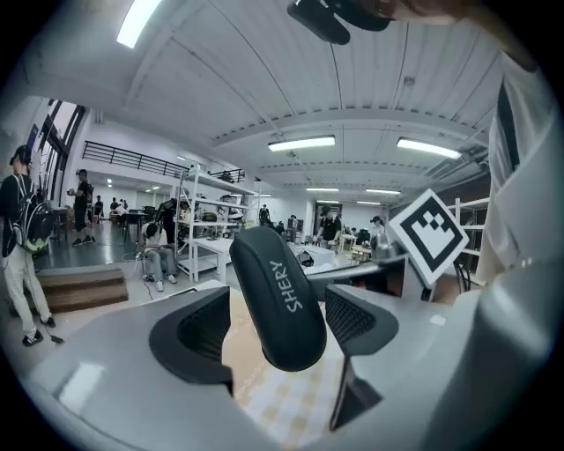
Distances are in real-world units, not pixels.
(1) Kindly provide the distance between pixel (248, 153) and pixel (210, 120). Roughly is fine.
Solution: Approx. 1.5 metres
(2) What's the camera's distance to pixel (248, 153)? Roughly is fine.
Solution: Approx. 3.3 metres
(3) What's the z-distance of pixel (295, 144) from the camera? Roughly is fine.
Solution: Approx. 2.1 metres
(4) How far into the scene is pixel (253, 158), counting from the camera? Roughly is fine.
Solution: Approx. 3.6 metres
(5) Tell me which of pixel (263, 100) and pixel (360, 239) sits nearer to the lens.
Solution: Pixel (263, 100)
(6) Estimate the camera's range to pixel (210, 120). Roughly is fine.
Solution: Approx. 1.9 metres
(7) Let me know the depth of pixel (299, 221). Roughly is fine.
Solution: Approx. 5.4 metres
